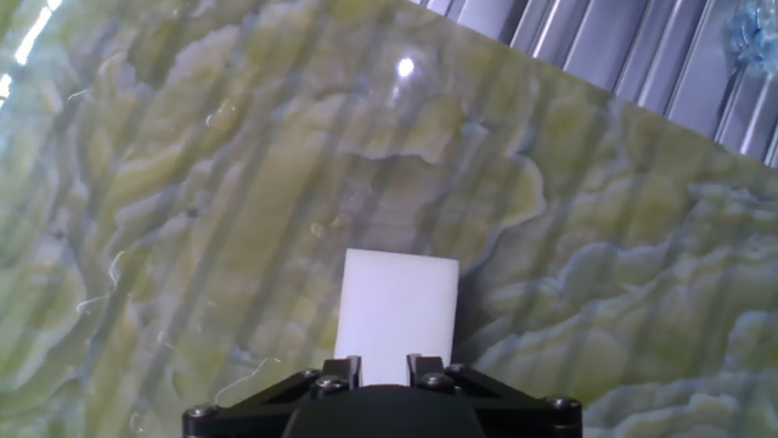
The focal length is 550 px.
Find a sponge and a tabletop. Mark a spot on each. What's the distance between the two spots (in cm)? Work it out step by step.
Sponge: at (398, 313), depth ≈ 32.5 cm
Tabletop: at (182, 208), depth ≈ 35.1 cm
Offset in the image plane ≈ 15.0 cm
Depth offset = 35.1 − 32.5 = 2.6 cm
Distance = √(offset in the image plane² + depth offset²) = √(15.0² + 2.6²) = 15.2 cm
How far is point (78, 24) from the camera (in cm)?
35.6
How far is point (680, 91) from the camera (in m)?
0.382
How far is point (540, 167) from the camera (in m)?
0.369
